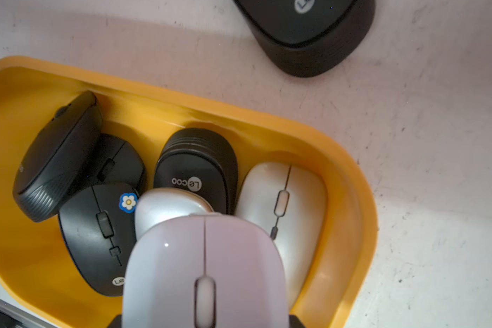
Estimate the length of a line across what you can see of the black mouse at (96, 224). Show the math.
True span ≈ 7.4 cm
Opposite edges: (94, 289), (98, 185)
Apparent span = √((98 − 94)² + (289 − 185)²) = 104 px
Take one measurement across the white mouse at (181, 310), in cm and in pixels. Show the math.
True span ≈ 5.7 cm
Opposite edges: (123, 310), (288, 310)
Apparent span = 288 − 123 = 165 px
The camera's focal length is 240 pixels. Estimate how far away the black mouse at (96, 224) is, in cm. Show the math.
Distance = focal length × true span / apparent span = 240 × 7.4 / 104 = 17.1 cm
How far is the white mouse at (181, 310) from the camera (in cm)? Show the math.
Distance = focal length × true span / apparent span = 240 × 5.7 / 165 = 8.3 cm
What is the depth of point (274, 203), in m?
0.154
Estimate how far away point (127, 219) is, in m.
0.165
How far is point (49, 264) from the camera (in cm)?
20.6
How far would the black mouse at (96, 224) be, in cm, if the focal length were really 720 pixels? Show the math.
Distance = focal length × true span / apparent span = 720 × 7.4 / 104 = 51.2 cm
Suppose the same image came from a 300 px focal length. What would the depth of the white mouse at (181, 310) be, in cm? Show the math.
Distance = focal length × true span / apparent span = 300 × 5.7 / 165 = 10.4 cm
